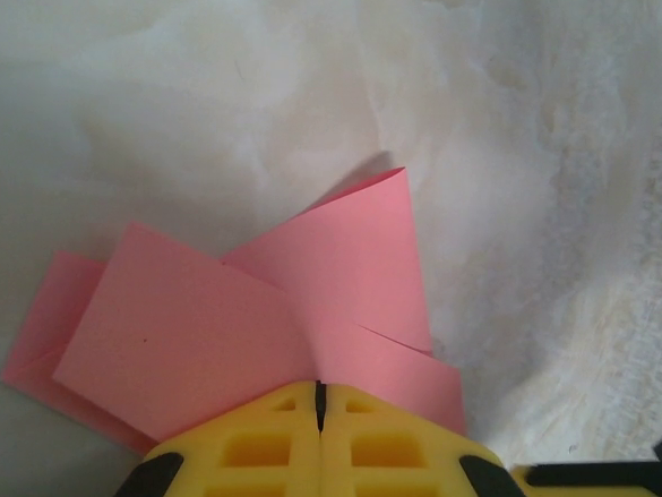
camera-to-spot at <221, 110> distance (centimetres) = 7.0
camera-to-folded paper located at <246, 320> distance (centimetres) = 7.6
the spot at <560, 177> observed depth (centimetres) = 16.6
